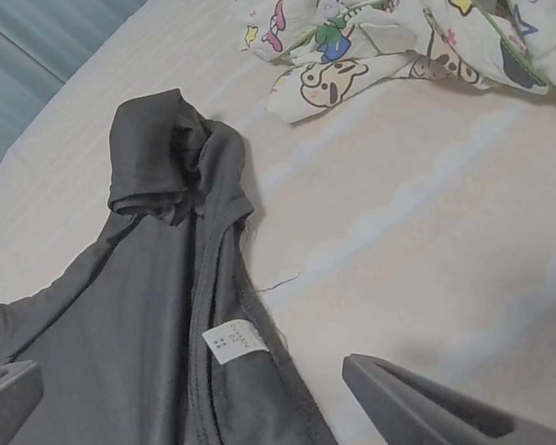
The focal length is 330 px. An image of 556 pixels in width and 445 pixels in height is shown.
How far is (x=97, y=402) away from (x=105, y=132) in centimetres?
40.2

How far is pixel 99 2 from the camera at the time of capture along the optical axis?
3.590 feet

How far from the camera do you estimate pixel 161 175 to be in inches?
8.54

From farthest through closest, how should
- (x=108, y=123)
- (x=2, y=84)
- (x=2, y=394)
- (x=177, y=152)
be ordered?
(x=2, y=84)
(x=108, y=123)
(x=177, y=152)
(x=2, y=394)

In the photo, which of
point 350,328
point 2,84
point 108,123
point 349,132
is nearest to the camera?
point 350,328

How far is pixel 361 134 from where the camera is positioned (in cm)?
21.1

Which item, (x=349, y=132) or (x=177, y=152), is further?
(x=177, y=152)

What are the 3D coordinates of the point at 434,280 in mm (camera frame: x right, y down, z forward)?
(73, 27, 153)

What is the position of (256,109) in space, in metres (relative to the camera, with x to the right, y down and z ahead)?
(-0.016, -0.098, 0.280)

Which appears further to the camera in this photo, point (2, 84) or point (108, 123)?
point (2, 84)

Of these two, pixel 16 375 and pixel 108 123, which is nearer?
pixel 16 375

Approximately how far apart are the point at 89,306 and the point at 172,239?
10.5cm

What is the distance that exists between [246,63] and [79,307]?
0.298 metres

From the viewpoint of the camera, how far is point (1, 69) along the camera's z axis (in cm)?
106.6

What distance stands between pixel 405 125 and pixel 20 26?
1611mm

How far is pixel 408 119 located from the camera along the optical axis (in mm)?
200

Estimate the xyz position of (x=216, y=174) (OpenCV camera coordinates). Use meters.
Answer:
(-0.044, -0.035, 0.241)

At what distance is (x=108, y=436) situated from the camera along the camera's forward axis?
0.175m

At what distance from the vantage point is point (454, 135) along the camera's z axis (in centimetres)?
17.9

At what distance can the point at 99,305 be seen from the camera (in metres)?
0.249

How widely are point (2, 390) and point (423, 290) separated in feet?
0.534

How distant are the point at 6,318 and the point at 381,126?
0.456 metres

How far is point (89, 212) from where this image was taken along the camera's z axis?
34.9 cm
